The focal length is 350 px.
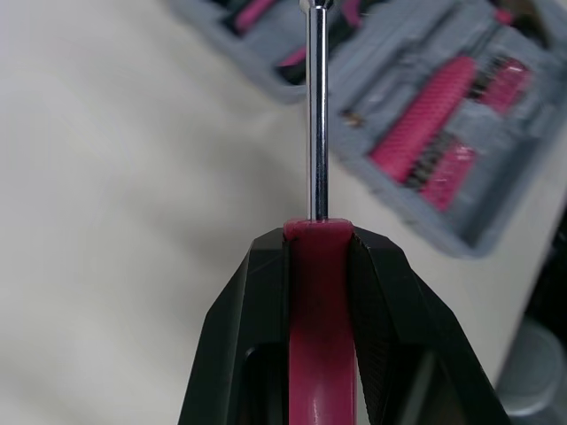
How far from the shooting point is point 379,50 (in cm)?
20.6

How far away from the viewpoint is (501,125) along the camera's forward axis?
0.220m

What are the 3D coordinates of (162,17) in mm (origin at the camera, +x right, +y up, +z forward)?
(-68, 104, 184)

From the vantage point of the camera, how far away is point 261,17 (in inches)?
7.52

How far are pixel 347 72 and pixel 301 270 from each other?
146 mm

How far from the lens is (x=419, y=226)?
191 mm

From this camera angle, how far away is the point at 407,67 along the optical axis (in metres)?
0.212

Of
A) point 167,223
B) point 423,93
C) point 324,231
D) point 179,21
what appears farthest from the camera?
point 423,93

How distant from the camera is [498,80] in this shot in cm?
22.6

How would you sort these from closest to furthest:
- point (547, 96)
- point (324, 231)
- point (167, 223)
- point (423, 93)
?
point (324, 231) → point (167, 223) → point (423, 93) → point (547, 96)

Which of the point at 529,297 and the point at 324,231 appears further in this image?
the point at 529,297

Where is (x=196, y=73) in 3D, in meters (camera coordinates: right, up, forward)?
(-0.050, 0.073, 0.183)

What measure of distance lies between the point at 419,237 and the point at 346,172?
0.183 ft

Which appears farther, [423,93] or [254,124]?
[423,93]

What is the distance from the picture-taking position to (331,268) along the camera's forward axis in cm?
8.7

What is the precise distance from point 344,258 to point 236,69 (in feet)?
0.466

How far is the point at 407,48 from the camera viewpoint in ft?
0.700

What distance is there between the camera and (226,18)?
0.603 feet

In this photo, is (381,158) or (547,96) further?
(547,96)

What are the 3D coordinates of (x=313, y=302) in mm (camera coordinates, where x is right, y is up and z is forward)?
(6, -22, 87)

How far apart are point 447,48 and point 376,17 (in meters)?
0.052

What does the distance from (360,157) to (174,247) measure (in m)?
0.103
